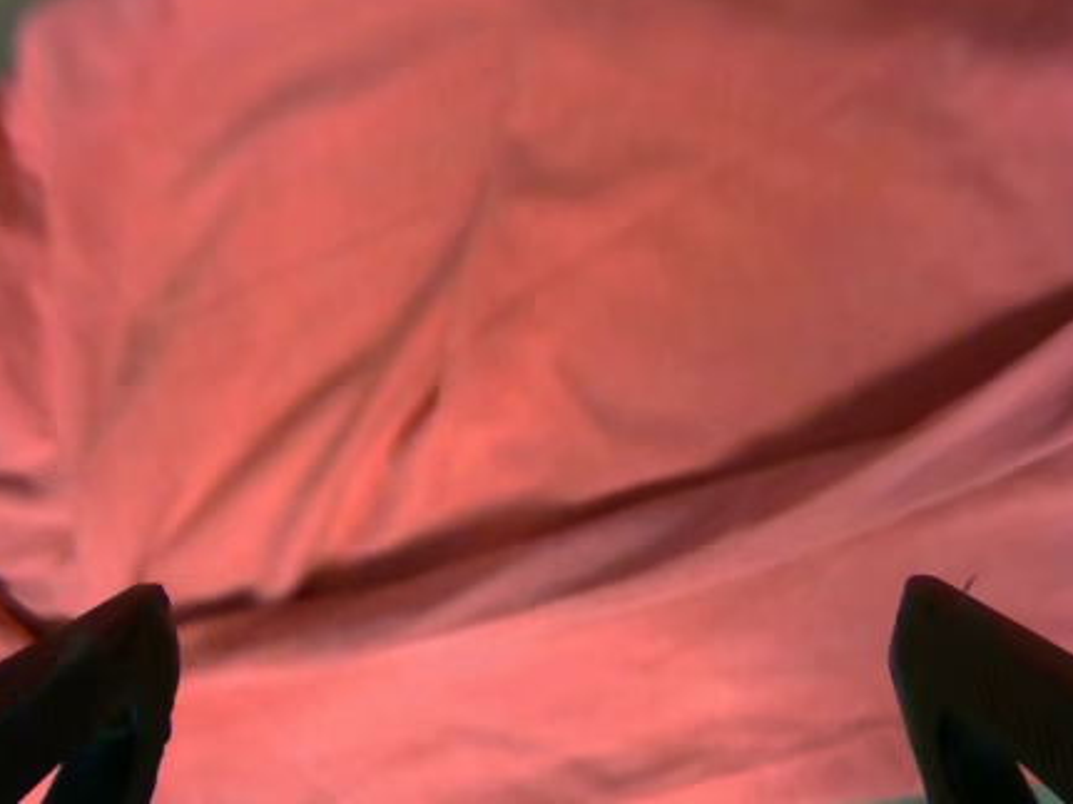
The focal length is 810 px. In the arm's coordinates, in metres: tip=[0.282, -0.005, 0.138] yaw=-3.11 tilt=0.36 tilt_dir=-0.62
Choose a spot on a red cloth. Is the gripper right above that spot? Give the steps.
Red cloth: at (526, 289)
Spot straight below the gripper: (677, 368)
Gap right in the image ~ -0.045 m
Gap up in the image ~ 0.021 m
Image right, in the arm's axes = (cos(yaw), sin(yaw)) = (cos(-3.11), sin(-3.11)) = (-1.000, -0.032)
Image up, in the arm's axes = (-sin(yaw), cos(yaw)) = (0.032, -1.000)
Move = gap right * image right + gap up * image up = -0.045 * (-1.000, -0.032) + 0.021 * (0.032, -1.000) = (0.046, -0.020) m
Goal = tip + move = (0.282, -0.005) + (0.046, -0.020) = (0.328, -0.025) m
Length of the move = sqrt(0.046**2 + (-0.020)**2) = 0.050 m
Lined up (within 0.02 m)? 0.050 >= 0.02, so no
